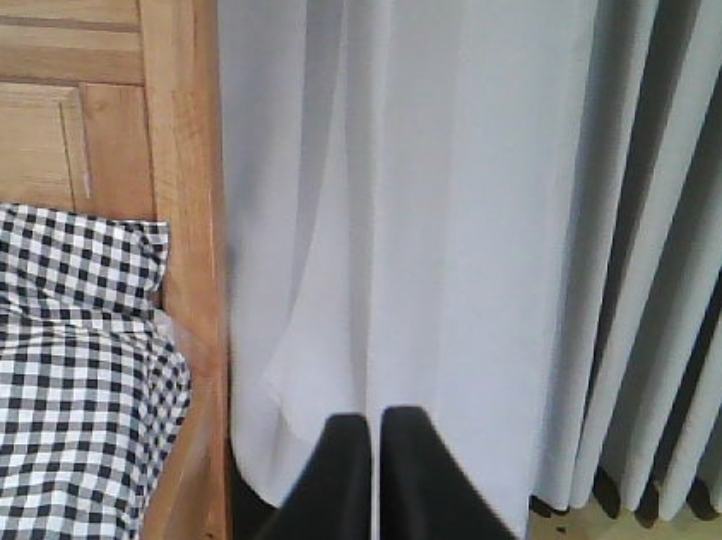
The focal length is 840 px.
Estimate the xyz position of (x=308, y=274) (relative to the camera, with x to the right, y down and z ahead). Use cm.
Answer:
(-6.3, 0.6, 102.7)

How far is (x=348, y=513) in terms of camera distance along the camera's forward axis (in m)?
0.09

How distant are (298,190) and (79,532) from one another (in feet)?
1.58

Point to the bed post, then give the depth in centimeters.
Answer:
(177, 142), 85.4 centimeters

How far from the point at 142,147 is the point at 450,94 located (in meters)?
0.34

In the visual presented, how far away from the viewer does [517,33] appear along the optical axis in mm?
902

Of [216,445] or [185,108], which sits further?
[216,445]

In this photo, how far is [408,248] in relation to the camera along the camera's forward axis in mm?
979

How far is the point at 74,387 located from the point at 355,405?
0.40m

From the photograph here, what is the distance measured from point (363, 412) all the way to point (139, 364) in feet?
1.10

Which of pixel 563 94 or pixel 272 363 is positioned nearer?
pixel 563 94

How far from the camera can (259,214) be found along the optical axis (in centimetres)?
100.5

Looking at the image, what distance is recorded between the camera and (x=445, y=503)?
0.299 ft

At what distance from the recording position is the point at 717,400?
4.042 feet

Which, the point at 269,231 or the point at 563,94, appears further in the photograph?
the point at 269,231

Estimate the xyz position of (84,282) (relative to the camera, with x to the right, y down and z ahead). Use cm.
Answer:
(-28.2, 1.3, 87.4)

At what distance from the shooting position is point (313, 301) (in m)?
1.03

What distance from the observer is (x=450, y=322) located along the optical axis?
104.2 cm
